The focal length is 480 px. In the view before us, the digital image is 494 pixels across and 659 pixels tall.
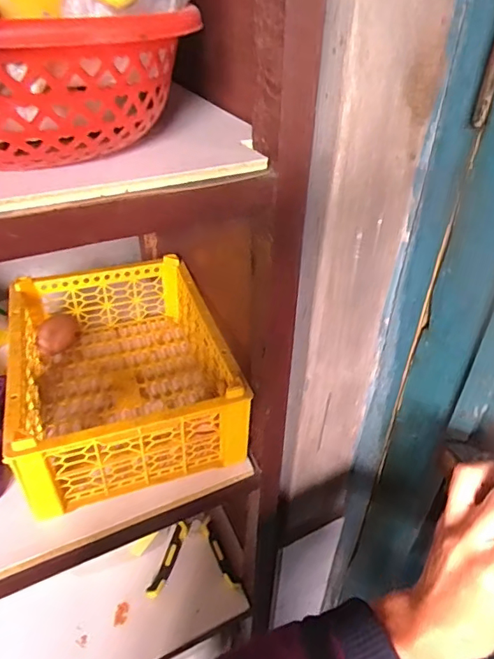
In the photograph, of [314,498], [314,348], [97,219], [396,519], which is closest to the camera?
[97,219]

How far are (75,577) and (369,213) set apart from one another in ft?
2.343

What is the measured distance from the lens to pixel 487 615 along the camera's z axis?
0.338 meters

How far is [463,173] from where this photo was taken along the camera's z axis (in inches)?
14.99

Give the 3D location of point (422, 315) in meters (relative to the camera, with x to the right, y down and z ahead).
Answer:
(0.174, -0.014, 0.468)

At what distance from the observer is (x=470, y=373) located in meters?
0.419

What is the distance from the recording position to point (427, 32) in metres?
0.337

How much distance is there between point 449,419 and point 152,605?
0.542m

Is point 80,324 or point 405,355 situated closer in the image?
point 405,355

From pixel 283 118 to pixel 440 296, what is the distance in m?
0.229

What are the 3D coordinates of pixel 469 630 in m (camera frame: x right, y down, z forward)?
(0.161, 0.218, 0.349)

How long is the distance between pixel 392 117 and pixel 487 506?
0.301 m

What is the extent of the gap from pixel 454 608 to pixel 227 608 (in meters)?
0.482

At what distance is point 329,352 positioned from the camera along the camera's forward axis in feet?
1.654

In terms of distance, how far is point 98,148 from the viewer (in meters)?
0.289

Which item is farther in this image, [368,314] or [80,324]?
[80,324]

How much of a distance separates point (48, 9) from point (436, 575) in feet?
1.450

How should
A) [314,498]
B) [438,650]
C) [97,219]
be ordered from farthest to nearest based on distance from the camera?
[314,498]
[438,650]
[97,219]

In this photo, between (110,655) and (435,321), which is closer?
(435,321)

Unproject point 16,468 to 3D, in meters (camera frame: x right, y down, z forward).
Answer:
(-0.200, 0.120, 0.423)

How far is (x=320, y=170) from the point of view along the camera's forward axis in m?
0.385

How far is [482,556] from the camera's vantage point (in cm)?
33.7

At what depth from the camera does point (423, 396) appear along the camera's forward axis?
0.491m
